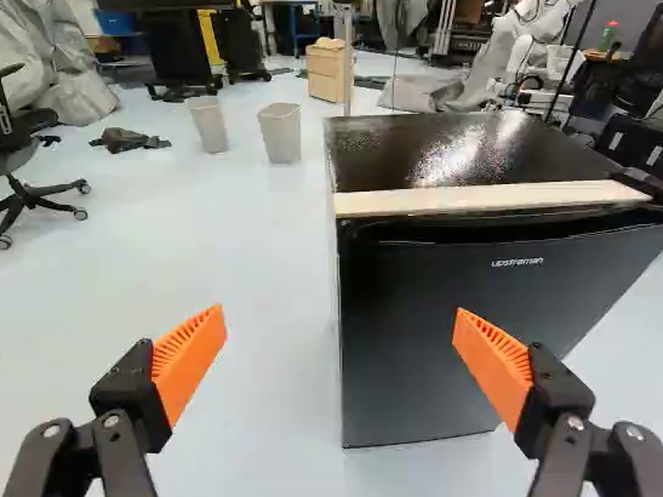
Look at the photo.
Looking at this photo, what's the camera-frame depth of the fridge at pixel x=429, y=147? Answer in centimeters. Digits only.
50.4

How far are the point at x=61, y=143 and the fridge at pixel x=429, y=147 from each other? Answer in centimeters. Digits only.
371.0

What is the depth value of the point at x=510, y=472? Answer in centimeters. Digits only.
78.0

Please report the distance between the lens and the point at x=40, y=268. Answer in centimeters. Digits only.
148.8

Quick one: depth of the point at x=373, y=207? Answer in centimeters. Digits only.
36.4

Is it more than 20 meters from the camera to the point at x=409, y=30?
no

